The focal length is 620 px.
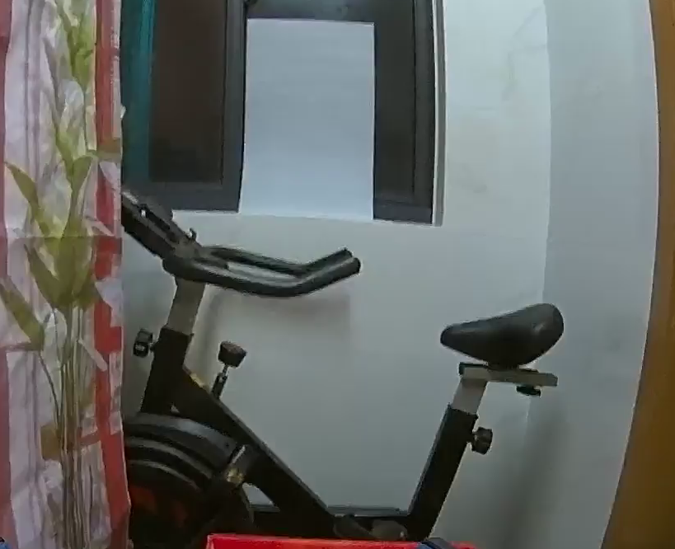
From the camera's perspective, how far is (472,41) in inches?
54.63

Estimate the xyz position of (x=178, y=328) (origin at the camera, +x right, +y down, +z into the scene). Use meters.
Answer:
(-0.302, 0.101, 1.144)

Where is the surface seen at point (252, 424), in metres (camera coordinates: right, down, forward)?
(-0.200, 0.357, 1.426)

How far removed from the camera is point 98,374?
92.8 centimetres

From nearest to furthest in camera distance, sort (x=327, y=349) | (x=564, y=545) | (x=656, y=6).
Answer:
(x=656, y=6)
(x=564, y=545)
(x=327, y=349)

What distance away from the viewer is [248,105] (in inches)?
60.85

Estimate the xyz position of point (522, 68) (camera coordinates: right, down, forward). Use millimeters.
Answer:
(460, -505, 1391)

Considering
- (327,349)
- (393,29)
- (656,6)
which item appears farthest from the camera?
(393,29)

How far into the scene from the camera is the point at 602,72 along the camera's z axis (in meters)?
1.09

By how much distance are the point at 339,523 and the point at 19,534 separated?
0.54 metres

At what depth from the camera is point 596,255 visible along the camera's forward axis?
3.737ft

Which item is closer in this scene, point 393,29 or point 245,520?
point 245,520

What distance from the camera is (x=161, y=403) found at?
1.15 meters

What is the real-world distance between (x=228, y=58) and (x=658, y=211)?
111.1cm

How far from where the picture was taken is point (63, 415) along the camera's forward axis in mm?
797

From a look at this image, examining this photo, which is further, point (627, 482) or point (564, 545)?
point (564, 545)

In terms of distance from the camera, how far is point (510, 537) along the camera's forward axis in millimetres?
1429

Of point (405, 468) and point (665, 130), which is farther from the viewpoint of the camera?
point (405, 468)

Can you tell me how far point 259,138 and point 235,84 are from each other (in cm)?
16.1

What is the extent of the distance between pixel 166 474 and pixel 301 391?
15.96 inches

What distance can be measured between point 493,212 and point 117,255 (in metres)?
0.86

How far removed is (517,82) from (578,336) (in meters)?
0.61

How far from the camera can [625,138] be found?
1001 mm
